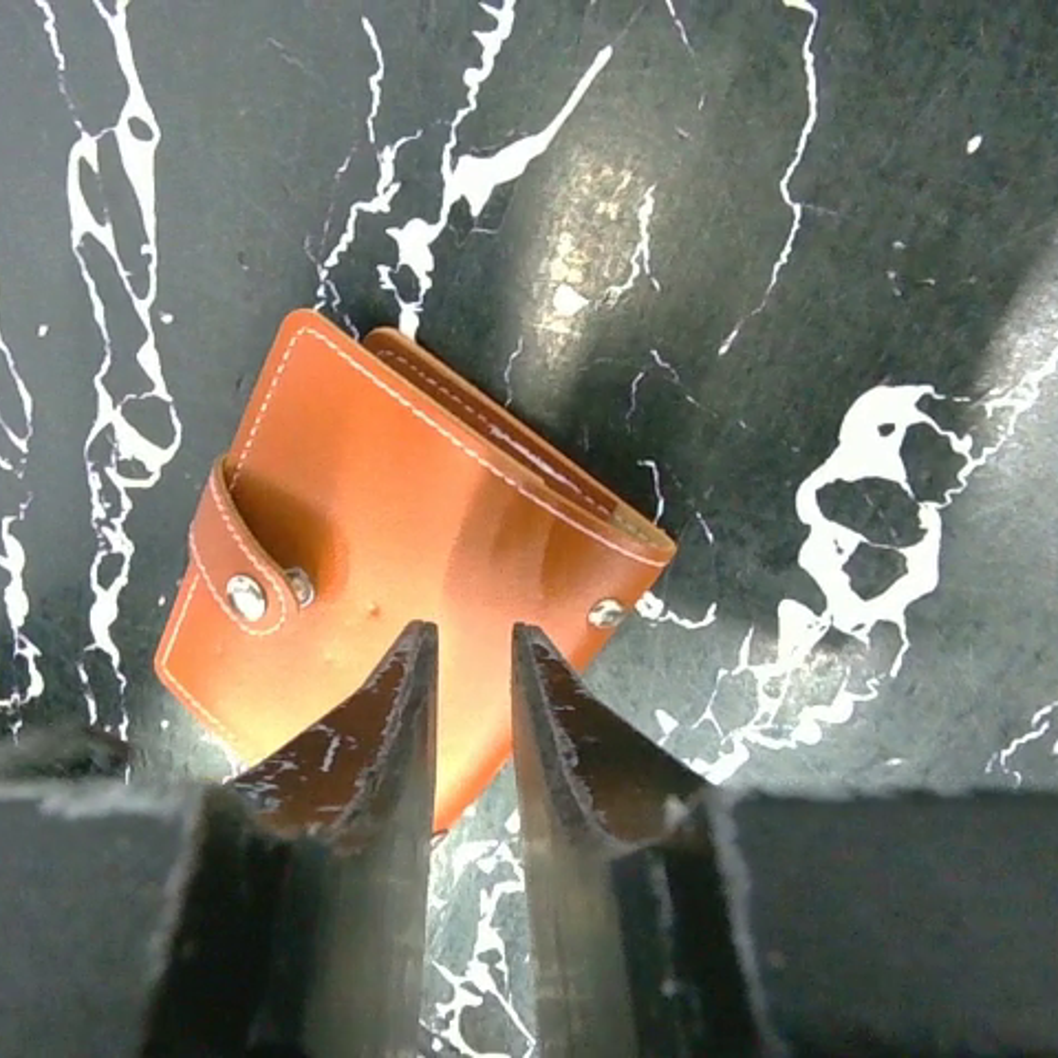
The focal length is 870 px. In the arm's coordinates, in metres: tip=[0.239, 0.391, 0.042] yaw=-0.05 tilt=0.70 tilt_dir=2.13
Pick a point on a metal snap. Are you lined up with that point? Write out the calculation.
Metal snap: pixel (245, 594)
Going straight down, the gripper lands at: (510, 621)
Error right in the image ≈ -0.051 m
Error up in the image ≈ 0.001 m
Image right, in the arm's axes = (cos(yaw), sin(yaw)) = (cos(-0.05), sin(-0.05)) = (0.999, -0.050)
Image up, in the arm's axes = (-sin(yaw), cos(yaw)) = (0.050, 0.999)
Move = error right × image right + error up × image up = -0.051 × (0.999, -0.050) + 0.001 × (0.050, 0.999) = (-0.051, 0.004) m
New position = tip + move = (0.239, 0.391) + (-0.051, 0.004) = (0.188, 0.395) m
Distance to move = √((-0.051)² + 0.004²) = 0.051 m
Lined up (within 0.02 m)? 0.051 ≥ 0.02, so no
